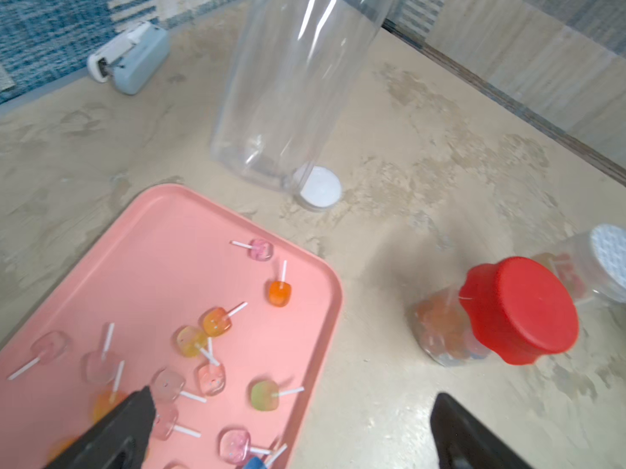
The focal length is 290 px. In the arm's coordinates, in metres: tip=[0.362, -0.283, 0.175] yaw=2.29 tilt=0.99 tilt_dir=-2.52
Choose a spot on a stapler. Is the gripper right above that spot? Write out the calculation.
Stapler: at (131, 56)
Going straight down, the gripper lands at: (263, 413)
Gap right in the image ≈ -0.174 m
Gap up in the image ≈ 0.344 m
Image right, in the arm's axes = (cos(yaw), sin(yaw)) = (cos(2.29), sin(2.29)) = (-0.659, 0.752)
Image up, in the arm's axes = (-sin(yaw), cos(yaw)) = (-0.752, -0.659)
Move = gap right × image right + gap up × image up = -0.174 × (-0.659, 0.752) + 0.344 × (-0.752, -0.659) = (-0.144, -0.358) m
New position = tip + move = (0.362, -0.283) + (-0.144, -0.358) = (0.218, -0.641) m
Distance to move = √((-0.144)² + (-0.358)²) = 0.386 m
Lined up (within 0.02 m)? 0.386 ≥ 0.02, so no
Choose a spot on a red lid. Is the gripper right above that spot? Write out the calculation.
Red lid: at (515, 300)
Going straight down, the gripper lands at: (263, 413)
Gap right in the image ≈ 0.157 m
Gap up in the image ≈ 0.061 m
Image right, in the arm's axes = (cos(yaw), sin(yaw)) = (cos(2.29), sin(2.29)) = (-0.659, 0.752)
Image up, in the arm's axes = (-sin(yaw), cos(yaw)) = (-0.752, -0.659)
Move = gap right × image right + gap up × image up = 0.157 × (-0.659, 0.752) + 0.061 × (-0.752, -0.659) = (-0.149, 0.078) m
New position = tip + move = (0.362, -0.283) + (-0.149, 0.078) = (0.213, -0.205) m
Distance to move = √((-0.149)² + 0.078²) = 0.168 m
Lined up (within 0.02 m)? 0.168 ≥ 0.02, so no
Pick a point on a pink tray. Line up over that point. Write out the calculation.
Pink tray: at (162, 268)
Going straight down, the gripper lands at: (263, 413)
Gap right in the image ≈ -0.097 m
Gap up in the image ≈ 0.108 m
Image right, in the arm's axes = (cos(yaw), sin(yaw)) = (cos(2.29), sin(2.29)) = (-0.659, 0.752)
Image up, in the arm's axes = (-sin(yaw), cos(yaw)) = (-0.752, -0.659)
Move = gap right × image right + gap up × image up = -0.097 × (-0.659, 0.752) + 0.108 × (-0.752, -0.659) = (-0.017, -0.144) m
New position = tip + move = (0.362, -0.283) + (-0.017, -0.144) = (0.345, -0.427) m
Distance to move = √((-0.017)² + (-0.144)²) = 0.145 m
Lined up already (within 0.02 m)? 0.145 ≥ 0.02, so no
